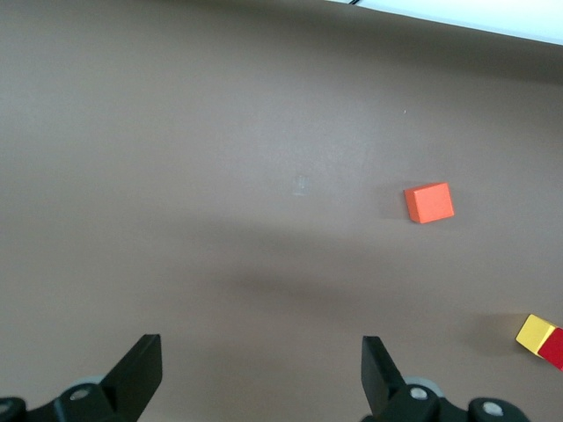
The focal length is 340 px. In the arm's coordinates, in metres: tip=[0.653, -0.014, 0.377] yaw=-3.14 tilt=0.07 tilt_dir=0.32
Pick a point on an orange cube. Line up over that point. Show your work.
Orange cube: at (428, 201)
Where the gripper would land: (293, 227)
Offset right in the image ≈ 0.196 m
Offset up in the image ≈ 0.041 m
Image right, in the arm's axes = (cos(yaw), sin(yaw)) = (cos(-3.14), sin(-3.14)) = (-1.000, -0.002)
Image up, in the arm's axes = (-sin(yaw), cos(yaw)) = (0.002, -1.000)
Move = offset right × image right + offset up × image up = 0.196 × (-1.000, -0.002) + 0.041 × (0.002, -1.000) = (-0.196, -0.041) m
Goal = tip + move = (0.653, -0.014) + (-0.196, -0.041) = (0.457, -0.055) m
Length of the move = √((-0.196)² + (-0.041)²) = 0.200 m
Lined up before moving (within 0.02 m)? 0.200 ≥ 0.02, so no
